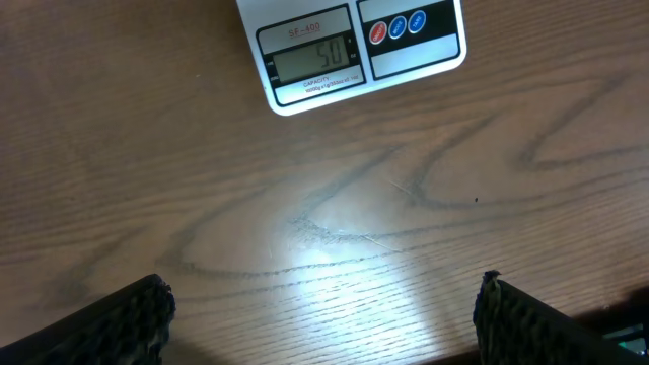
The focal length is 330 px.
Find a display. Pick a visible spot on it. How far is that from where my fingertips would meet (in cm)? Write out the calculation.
Where the fingertips would meet: pixel (323, 299), depth ≈ 9.5 cm
Display: pixel (307, 61), depth ≈ 23.5 cm
Forward = object depth - fingertip depth = 23.5 - 9.5 = 14.0 cm
Right of the fingertips ≈ -1.3 cm
Down from the fingertips ≈ -12.1 cm
Distance = √(forward² + right² + down²) = √(14.0² + (-1.3)² + (-12.1)²) = 18.5 cm
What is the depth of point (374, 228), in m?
0.276
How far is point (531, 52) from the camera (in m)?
0.258
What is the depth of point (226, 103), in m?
0.255
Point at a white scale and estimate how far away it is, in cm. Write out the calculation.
Location: (341, 49)
Opposite edges: (254, 57), (464, 57)
Size in pixels = 464 - 254 = 210 px
Actual size ≈ 15.4 cm
Depth = focal length × actual size / size in pixels = 330 × 15.4 / 210 = 24.2 cm
